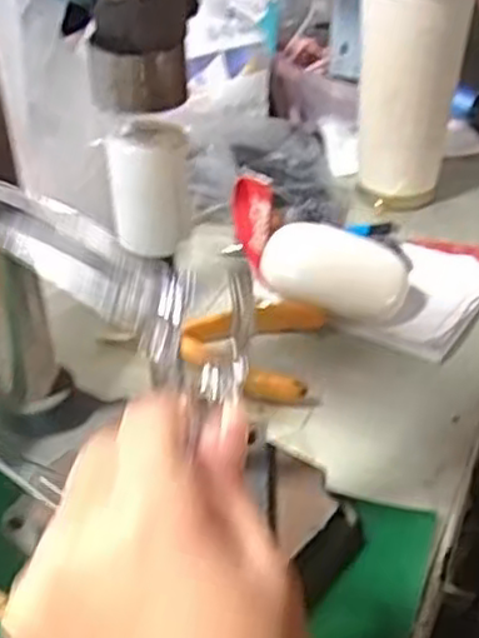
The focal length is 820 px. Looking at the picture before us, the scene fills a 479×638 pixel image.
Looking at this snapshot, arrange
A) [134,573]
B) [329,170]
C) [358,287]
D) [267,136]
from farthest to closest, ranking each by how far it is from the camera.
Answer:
[329,170], [267,136], [358,287], [134,573]

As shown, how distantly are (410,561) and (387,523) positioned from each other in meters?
0.03

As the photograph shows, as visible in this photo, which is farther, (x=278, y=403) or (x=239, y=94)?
(x=239, y=94)

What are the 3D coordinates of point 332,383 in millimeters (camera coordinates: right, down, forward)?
(58, 40, 507)

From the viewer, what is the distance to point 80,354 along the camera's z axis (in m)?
0.54

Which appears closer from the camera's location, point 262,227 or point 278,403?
point 278,403

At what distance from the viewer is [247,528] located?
0.721 feet

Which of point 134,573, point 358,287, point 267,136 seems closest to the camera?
point 134,573

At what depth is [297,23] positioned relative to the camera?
90.5 cm

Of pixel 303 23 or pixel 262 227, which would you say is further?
pixel 303 23

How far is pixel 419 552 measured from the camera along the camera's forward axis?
0.39 meters

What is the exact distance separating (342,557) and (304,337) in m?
0.18

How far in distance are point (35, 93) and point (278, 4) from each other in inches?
18.48

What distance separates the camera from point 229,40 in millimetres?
695

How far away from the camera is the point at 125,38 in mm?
260

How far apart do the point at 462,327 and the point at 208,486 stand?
344mm

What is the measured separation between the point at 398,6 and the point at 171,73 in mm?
375

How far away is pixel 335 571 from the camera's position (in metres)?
0.39

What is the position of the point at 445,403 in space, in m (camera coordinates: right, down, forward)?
(0.125, 0.051, 0.488)

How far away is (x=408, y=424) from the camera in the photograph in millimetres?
477

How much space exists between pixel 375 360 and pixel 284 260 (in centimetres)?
9.3

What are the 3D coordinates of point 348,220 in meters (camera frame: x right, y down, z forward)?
(0.087, -0.078, 0.664)

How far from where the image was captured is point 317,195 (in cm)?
65.0
